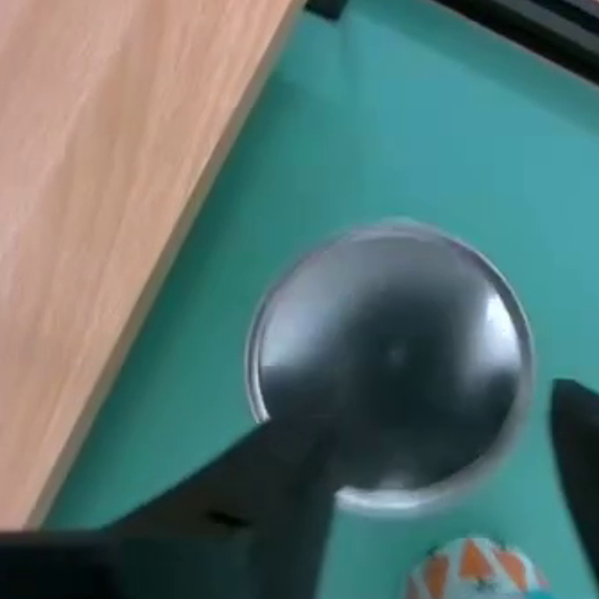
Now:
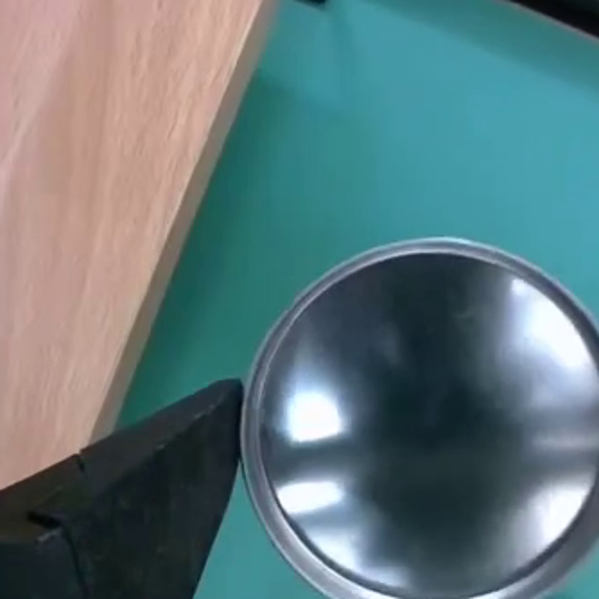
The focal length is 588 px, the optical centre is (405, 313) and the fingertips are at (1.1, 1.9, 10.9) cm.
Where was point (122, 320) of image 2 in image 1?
[146, 261]
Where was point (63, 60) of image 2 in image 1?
[122, 44]
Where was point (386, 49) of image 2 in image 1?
[385, 61]
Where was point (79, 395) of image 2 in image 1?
[104, 321]
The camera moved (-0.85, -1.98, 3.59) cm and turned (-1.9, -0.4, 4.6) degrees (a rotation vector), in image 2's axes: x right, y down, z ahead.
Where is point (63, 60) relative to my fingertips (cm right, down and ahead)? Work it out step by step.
In image 1: (122, 44)
Lens distortion: small
With the camera's turn undone = (122, 44) rotated by (1.9, 0.4, -4.6) degrees = (101, 45)
Shift in x = 101 − 63 = 38 px
Pixels from centre = 101 − 405 = -304 px
Depth = (focal length × move right − pixels from centre × move ahead) / shift = (588 × (-0.85) − (-304) × 3.59) / 38 = (-499.8 − (-1091.36)) / 38 = 591.56 / 38 = 15.6 cm
Right of the camera ≈ -9.2 cm
Down from the camera ≈ -6.8 cm
From the fingertips = (right, down, depth) − fingertips = (-9.2, -6.8, 15.6) − (1.1, 1.9, 10.9) = (-10.3, -8.7, 4.7) cm
Between the fingers? no
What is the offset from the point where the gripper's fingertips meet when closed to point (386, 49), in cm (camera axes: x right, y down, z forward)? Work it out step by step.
In image 1: (385, 61)
Lens distortion: small
With the camera's turn undone = (385, 61) rotated by (1.9, 0.4, -4.6) degrees = (368, 40)
Shift in x = 368 − 386 = -18 px
Pixels from centre = 368 − 405 = -37 px
Depth = (focal length × move right − pixels from centre × move ahead) / shift = (588 × (-0.85) − (-37) × 3.59) / (-18) = (-499.8 − (-132.83)) / (-18) = -366.97 / (-18) = 20.4 cm
Right of the camera = (x − centre x) × depth / focal length = (386 − 405) × 20.4 / 588 = -0.7 cm
Down from the camera = (y − centre y) × depth / focal length = (49 − 313) × 20.4 / 588 = -9.2 cm
From the fingertips = (right, down, depth) − fingertips = (-0.7, -9.2, 20.4) − (1.1, 1.9, 10.9) = (-1.8, -11.1, 9.5) cm
Between the fingers? no
